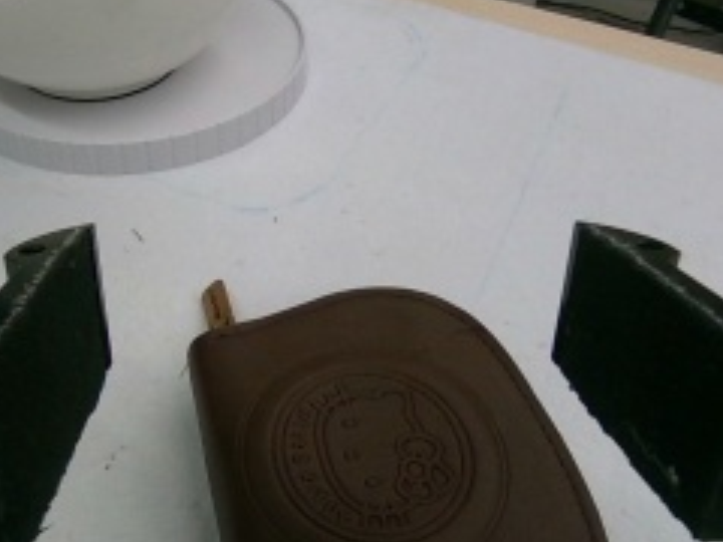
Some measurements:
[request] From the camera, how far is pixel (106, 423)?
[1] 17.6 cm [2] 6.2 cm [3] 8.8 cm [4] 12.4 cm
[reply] [1]
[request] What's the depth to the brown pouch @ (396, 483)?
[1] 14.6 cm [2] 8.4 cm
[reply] [1]
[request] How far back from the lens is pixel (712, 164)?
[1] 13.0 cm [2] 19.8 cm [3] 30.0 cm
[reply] [3]
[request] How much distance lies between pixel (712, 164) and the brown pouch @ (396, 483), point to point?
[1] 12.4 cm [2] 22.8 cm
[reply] [2]
